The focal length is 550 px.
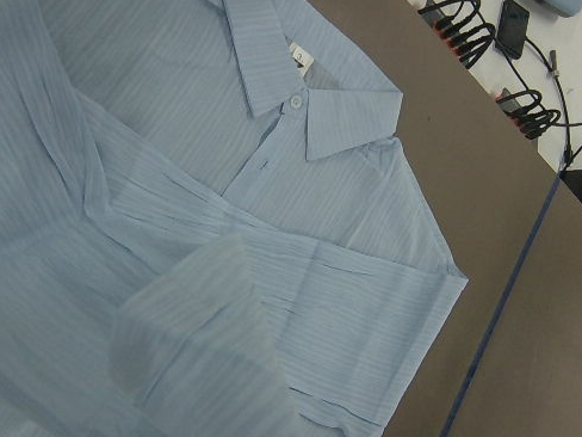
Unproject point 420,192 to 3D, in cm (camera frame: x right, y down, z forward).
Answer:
(13.2, -2.6, 57.3)

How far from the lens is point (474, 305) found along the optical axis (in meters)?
0.618

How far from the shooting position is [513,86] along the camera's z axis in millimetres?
792

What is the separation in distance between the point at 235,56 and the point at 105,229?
17.6 cm

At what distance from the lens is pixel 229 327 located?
0.216 metres

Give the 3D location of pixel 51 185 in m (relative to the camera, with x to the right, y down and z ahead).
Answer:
(-0.167, -0.023, 0.383)

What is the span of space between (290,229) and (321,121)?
103 mm

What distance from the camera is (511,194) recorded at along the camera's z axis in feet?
2.130

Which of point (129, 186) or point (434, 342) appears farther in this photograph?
point (434, 342)

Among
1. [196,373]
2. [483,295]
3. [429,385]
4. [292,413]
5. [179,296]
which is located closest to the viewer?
[292,413]

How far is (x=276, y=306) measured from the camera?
0.481m

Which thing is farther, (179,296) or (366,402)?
(366,402)

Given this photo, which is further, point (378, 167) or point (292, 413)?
point (378, 167)

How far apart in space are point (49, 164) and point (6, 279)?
0.275ft

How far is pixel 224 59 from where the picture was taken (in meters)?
0.453

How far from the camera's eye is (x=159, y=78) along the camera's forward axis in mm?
424

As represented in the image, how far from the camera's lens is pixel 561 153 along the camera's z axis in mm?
860

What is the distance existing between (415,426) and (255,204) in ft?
0.969

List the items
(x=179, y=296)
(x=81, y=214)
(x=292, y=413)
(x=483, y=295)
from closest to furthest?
1. (x=292, y=413)
2. (x=179, y=296)
3. (x=81, y=214)
4. (x=483, y=295)

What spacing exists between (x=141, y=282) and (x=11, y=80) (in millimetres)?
166

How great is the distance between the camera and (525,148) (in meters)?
0.663

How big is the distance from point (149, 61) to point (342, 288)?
0.260 m

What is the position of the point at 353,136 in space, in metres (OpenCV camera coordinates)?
(0.058, -0.076, 0.520)
